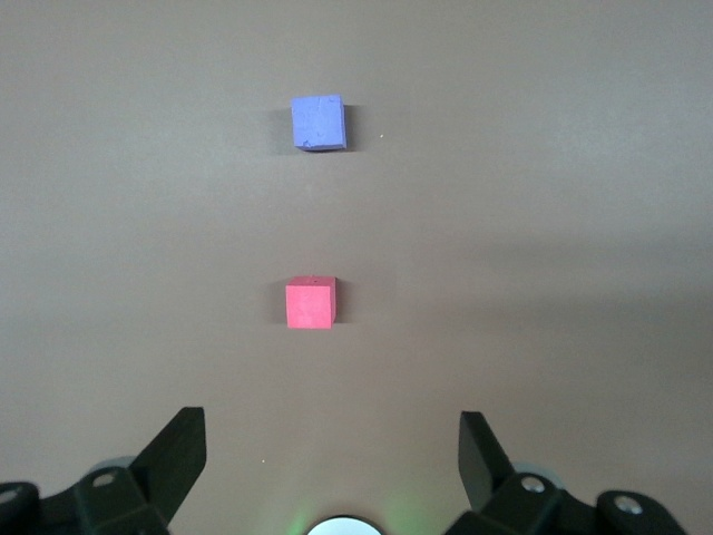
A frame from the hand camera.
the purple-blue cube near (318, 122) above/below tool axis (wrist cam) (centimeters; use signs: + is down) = -21
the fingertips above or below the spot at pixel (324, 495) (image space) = above
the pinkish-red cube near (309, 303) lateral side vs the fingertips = left
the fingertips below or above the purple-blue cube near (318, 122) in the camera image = below
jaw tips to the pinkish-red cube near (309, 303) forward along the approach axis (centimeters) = 41
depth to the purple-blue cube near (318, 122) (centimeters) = 53
